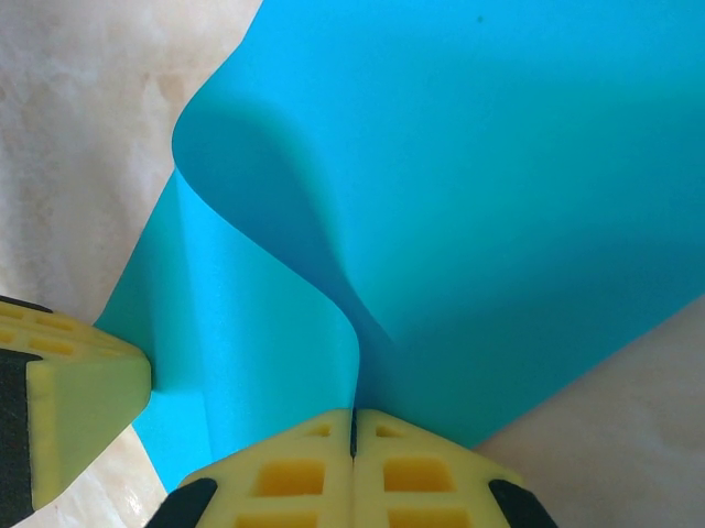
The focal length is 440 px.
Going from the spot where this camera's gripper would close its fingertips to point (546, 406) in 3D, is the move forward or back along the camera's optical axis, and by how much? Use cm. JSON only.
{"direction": "back", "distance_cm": 1.9}

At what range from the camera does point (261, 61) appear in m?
0.093

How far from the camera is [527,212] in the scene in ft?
0.231

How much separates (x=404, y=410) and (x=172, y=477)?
91mm

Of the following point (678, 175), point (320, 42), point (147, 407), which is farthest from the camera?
point (147, 407)

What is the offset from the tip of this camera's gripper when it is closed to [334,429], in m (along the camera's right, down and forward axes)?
(-0.004, -0.006, -0.014)

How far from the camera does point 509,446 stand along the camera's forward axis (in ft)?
0.259

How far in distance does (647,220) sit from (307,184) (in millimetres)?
61

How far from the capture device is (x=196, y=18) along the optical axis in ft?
0.334

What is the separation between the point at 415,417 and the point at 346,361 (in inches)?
0.71

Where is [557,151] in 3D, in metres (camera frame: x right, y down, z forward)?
(0.032, -0.018, 0.067)

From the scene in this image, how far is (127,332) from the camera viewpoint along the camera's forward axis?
0.446ft

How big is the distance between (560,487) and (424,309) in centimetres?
3.9

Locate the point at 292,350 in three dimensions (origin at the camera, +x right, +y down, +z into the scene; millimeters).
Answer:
(-14, 19, 99)

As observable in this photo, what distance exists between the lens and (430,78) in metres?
0.075

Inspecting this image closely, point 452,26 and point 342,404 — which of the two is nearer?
point 452,26

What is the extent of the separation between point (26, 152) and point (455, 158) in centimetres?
15.6

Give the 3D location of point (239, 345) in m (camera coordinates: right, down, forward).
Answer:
(-0.028, 0.019, 0.106)

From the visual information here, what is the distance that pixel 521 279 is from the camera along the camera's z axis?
0.237 feet

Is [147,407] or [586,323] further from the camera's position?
[147,407]

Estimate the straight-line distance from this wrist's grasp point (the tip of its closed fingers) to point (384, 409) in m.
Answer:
0.010

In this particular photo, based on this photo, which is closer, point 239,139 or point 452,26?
point 452,26

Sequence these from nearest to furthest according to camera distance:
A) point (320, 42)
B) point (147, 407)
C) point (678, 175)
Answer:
point (678, 175) → point (320, 42) → point (147, 407)

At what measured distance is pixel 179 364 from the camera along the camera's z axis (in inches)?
4.90

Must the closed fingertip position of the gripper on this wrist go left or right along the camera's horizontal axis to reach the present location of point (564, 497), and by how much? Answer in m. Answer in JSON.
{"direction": "right", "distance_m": 0.037}

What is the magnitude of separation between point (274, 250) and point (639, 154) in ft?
0.232

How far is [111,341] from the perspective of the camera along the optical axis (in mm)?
130
